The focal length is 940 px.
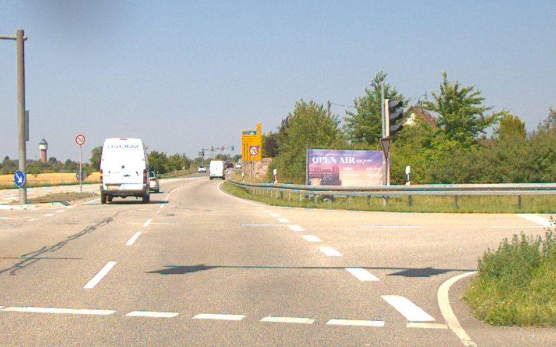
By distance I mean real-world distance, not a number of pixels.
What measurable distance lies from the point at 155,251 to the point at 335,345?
27.7 feet

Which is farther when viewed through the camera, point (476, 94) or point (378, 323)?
point (476, 94)

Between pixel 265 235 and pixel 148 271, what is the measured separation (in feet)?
20.9

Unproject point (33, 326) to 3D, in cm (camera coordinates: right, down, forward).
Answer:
(-226, 135, 863)

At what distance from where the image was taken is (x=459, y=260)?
1444cm

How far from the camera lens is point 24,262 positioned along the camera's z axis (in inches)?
555

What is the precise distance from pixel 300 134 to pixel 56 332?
2635 inches

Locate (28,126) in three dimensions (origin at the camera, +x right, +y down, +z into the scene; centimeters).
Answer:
(-954, -172, 3559)

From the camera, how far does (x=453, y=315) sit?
9.27 m

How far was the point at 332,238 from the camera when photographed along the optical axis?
18315 mm

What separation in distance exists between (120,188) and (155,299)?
2818 centimetres

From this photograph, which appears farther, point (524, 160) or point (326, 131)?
point (326, 131)

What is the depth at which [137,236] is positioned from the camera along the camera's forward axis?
63.5ft

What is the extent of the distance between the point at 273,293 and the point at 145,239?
8059mm

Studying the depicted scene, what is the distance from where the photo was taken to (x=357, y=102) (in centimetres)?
5816

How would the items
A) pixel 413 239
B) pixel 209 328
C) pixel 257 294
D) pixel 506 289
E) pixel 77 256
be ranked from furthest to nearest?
pixel 413 239 → pixel 77 256 → pixel 257 294 → pixel 506 289 → pixel 209 328

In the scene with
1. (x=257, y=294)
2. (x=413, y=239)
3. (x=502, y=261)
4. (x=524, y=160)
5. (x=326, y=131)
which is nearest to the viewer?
(x=257, y=294)

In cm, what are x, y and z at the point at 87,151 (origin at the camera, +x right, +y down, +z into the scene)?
(-1111, -120, 5428)

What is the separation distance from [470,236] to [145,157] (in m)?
22.1

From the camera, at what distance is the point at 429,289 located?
11058 mm

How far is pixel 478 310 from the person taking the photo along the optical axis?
9.28m

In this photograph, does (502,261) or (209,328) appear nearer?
(209,328)

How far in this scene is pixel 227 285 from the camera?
11555mm
